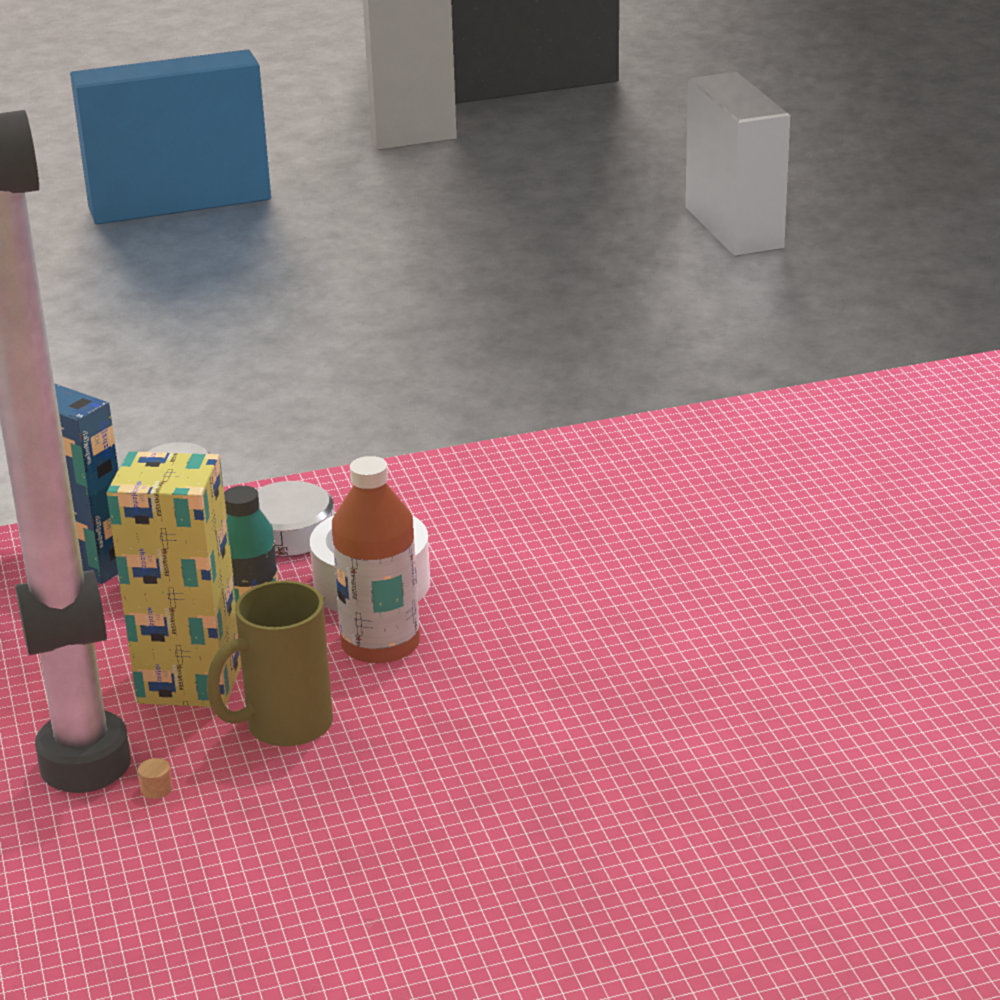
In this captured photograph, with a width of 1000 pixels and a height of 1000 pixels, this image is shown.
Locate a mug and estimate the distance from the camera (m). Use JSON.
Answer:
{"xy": [279, 664], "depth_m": 1.628}

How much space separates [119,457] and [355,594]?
1.681 metres

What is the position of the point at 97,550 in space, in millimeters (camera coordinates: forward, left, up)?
(1859, 355, -45)

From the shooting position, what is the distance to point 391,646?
5.762 feet

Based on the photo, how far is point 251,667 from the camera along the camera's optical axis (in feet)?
5.379

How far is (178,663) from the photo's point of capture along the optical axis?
169.6 cm

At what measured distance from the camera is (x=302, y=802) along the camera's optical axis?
63.30 inches

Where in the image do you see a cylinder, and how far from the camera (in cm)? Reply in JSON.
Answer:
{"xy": [155, 778], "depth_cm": 160.7}

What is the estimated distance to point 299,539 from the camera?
6.225ft

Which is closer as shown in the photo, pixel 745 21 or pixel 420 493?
pixel 420 493

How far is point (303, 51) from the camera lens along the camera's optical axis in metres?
4.991

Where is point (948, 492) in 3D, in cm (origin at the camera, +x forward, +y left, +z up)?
(197.5, -42.1, 0.7)

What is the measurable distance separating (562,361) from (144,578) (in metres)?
1.982

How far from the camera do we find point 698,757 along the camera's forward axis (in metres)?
1.642

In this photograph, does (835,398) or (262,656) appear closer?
(262,656)

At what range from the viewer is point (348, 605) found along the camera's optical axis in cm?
174.3

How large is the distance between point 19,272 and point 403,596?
0.467 metres

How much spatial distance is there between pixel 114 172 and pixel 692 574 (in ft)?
8.225

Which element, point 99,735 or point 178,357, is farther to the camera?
point 178,357
